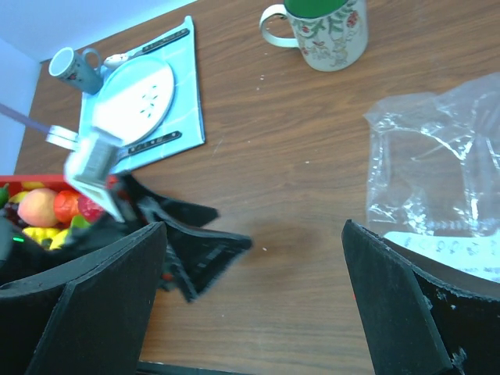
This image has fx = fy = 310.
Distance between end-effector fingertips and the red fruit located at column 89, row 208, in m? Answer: 0.400 meters
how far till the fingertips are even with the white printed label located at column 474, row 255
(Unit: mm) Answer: 71 millimeters
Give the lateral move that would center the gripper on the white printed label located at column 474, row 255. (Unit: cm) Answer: right: 23.0 centimeters
